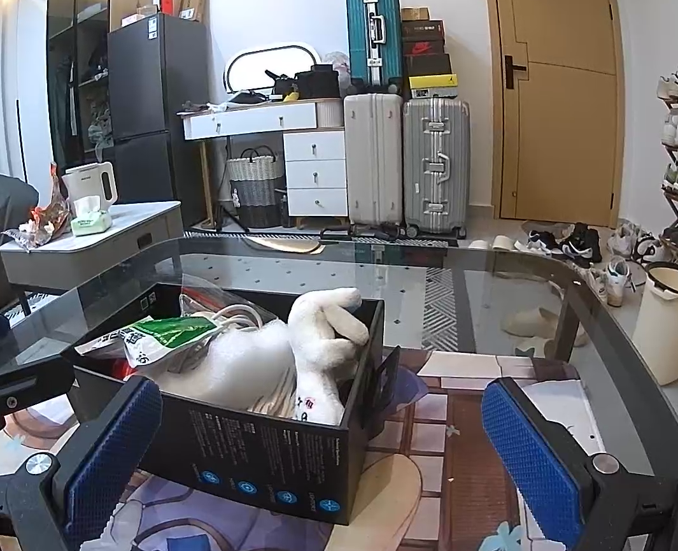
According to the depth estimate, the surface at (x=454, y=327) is 0.37 m from the camera.
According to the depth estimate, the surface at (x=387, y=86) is 1.86 m from the camera.
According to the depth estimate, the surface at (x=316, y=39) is 2.17 m from the camera.
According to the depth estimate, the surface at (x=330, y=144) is 2.01 m from the camera.
